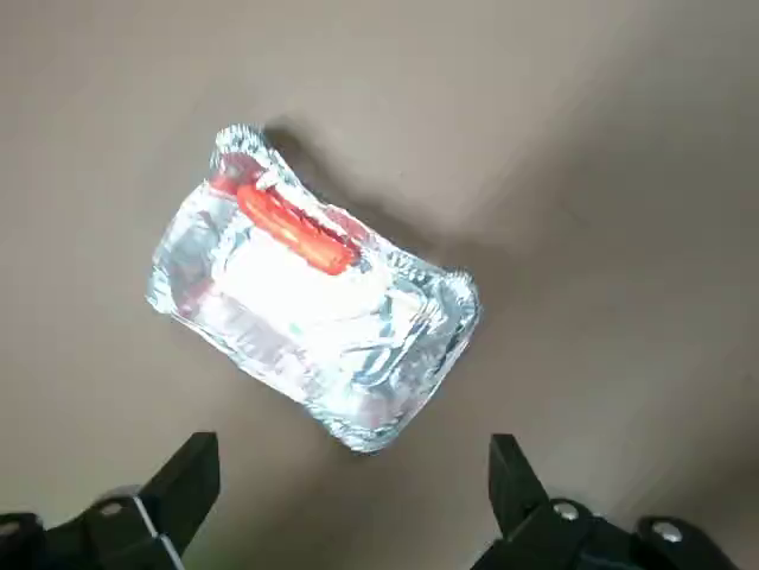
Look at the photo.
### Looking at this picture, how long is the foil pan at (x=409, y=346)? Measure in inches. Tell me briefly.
Maybe 9.2 inches.

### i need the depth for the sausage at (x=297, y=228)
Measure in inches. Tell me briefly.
Somewhere near 13.3 inches.

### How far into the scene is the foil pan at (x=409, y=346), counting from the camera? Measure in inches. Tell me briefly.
13.8 inches from the camera.

